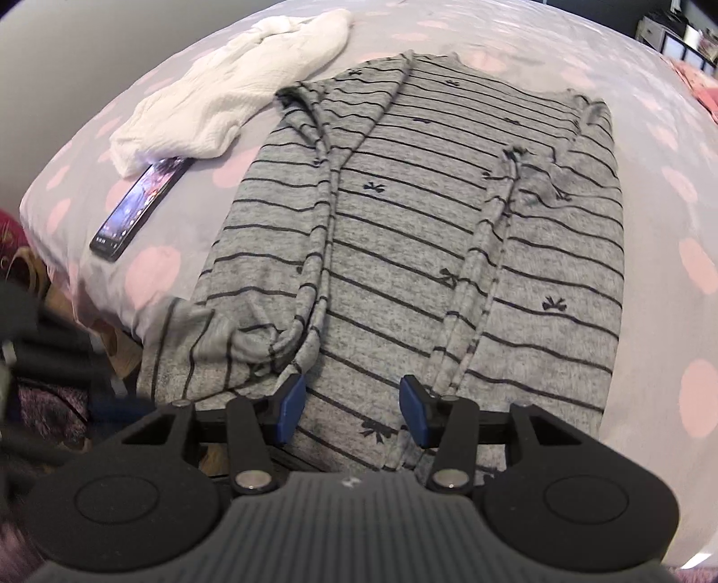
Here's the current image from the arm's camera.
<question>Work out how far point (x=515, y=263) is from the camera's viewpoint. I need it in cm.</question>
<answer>The depth is 21.7 centimeters.</answer>
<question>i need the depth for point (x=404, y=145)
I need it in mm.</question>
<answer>Roughly 303 millimeters from the viewpoint.</answer>
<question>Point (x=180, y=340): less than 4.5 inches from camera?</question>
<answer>no</answer>
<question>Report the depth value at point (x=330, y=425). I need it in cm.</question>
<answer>It's about 19.8 centimeters away.</answer>
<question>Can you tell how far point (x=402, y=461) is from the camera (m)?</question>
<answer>Maybe 0.183 meters.</answer>
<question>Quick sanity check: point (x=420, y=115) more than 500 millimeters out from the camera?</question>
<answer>no</answer>
